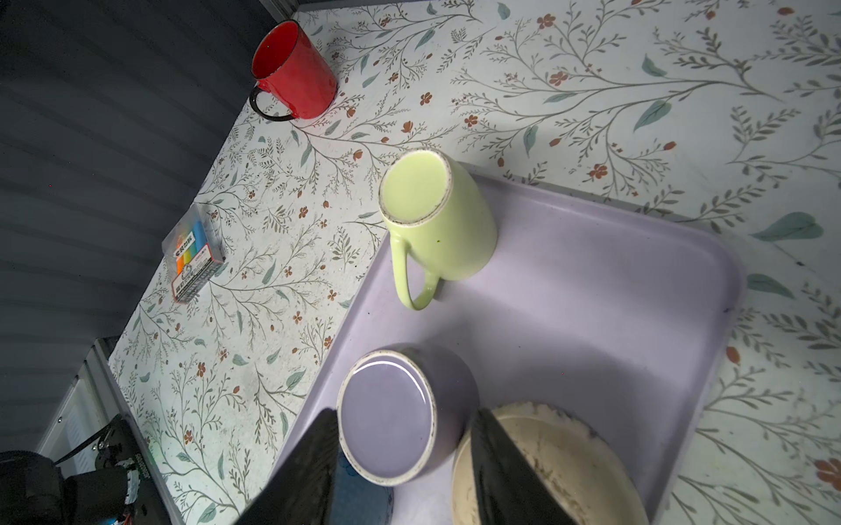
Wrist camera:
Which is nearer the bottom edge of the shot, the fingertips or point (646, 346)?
The fingertips are nearer the bottom of the shot than point (646, 346).

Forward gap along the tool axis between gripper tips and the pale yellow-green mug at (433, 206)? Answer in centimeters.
Something like 12.6cm.

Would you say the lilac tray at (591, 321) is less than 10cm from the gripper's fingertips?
no

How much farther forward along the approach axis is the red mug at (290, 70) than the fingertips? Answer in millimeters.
About 381mm along the axis.

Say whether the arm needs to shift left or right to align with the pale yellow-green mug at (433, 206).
For the pale yellow-green mug at (433, 206), it's right.

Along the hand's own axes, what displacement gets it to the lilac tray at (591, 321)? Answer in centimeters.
Move the gripper 14.5cm right, 5.6cm down and 11.6cm forward.

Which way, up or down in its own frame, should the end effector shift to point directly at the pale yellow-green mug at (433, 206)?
It's up.

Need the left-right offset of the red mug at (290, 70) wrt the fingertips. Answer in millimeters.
For the red mug at (290, 70): 143mm left.

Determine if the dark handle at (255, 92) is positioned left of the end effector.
yes

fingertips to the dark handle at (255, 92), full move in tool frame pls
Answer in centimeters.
You'd move 19.7cm left, 9.4cm up and 38.9cm forward.

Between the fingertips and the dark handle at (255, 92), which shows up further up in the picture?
In the picture, the dark handle at (255, 92) appears further up.

